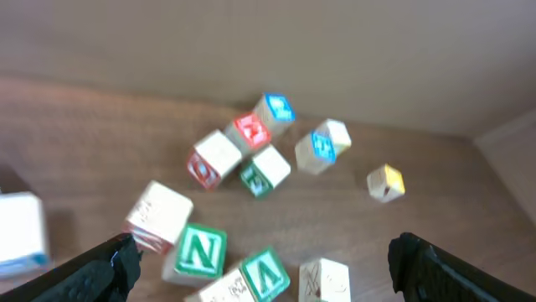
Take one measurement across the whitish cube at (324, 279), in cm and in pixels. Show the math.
Physical size ≈ 4.1 cm
Edge pixels: (299, 279), (349, 279)
Apparent size = 349 - 299 = 50 px
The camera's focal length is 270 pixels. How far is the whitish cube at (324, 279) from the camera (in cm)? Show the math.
Depth = focal length × physical size / apparent size = 270 × 4.1 / 50 = 22.1 cm
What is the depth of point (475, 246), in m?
0.415
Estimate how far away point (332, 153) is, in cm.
29.5
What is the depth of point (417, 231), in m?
0.357
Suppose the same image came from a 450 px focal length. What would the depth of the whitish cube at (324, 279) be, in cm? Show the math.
Depth = focal length × physical size / apparent size = 450 × 4.1 / 50 = 36.9 cm
